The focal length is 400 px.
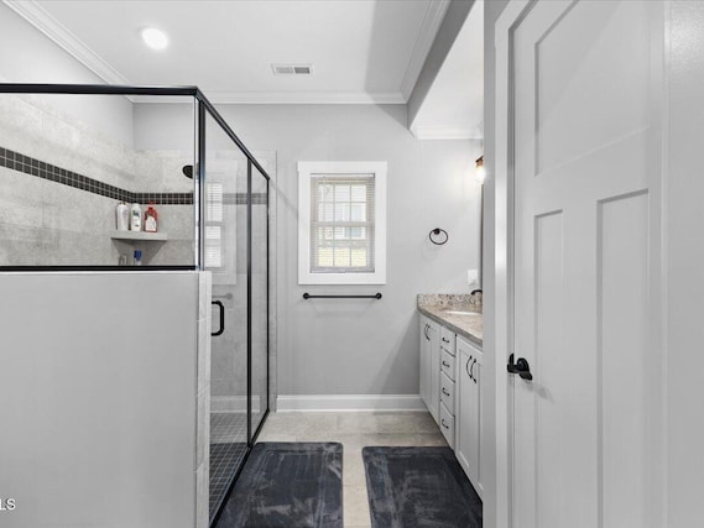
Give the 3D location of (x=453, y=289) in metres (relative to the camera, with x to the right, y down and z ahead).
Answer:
(0.85, 0.22, 3.35)

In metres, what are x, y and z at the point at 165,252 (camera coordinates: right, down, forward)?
(-0.75, -0.05, 1.59)

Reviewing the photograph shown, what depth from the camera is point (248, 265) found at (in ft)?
8.34

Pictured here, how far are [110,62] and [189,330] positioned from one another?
2.33 meters

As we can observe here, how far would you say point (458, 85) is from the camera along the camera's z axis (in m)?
2.58

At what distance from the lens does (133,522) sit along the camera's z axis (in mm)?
1553

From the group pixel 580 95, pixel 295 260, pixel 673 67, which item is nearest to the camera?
pixel 673 67

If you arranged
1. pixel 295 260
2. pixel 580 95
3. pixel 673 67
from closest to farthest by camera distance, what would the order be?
1. pixel 673 67
2. pixel 580 95
3. pixel 295 260

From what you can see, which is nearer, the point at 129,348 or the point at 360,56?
the point at 129,348

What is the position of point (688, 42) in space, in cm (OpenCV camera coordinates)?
(53, -35, 63)

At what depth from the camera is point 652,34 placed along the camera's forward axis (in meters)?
0.72

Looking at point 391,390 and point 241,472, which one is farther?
point 391,390

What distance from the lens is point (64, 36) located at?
244cm

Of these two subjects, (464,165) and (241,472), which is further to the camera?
(464,165)

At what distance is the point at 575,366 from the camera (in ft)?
3.21

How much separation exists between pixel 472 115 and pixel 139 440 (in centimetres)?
297

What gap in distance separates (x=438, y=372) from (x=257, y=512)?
4.38 ft

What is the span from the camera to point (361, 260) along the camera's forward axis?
3.38m

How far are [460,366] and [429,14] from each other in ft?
6.44

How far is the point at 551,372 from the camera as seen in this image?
3.57 ft

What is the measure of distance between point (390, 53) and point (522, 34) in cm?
166

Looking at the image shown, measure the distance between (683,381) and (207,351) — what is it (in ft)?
5.01

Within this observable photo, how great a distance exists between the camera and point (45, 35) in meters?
2.38
